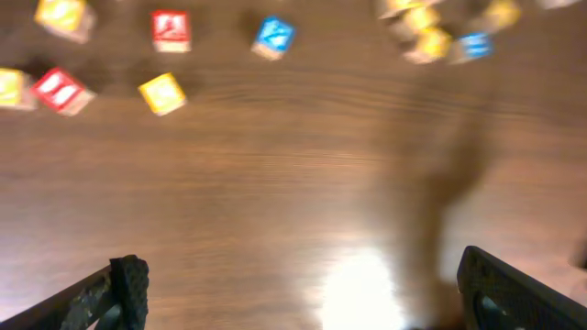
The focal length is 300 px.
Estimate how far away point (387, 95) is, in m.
0.40
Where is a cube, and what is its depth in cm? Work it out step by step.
Pixel: (161, 92)
Edges: (153, 79), (172, 110)
Size in pixels = √((172 - 153)² + (110 - 79)²) = 36 px
Actual size ≈ 3.4 cm
Depth = focal length × actual size / size in pixels = 300 × 3.4 / 36 = 28.3 cm
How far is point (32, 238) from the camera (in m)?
0.29
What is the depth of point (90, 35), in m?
0.30
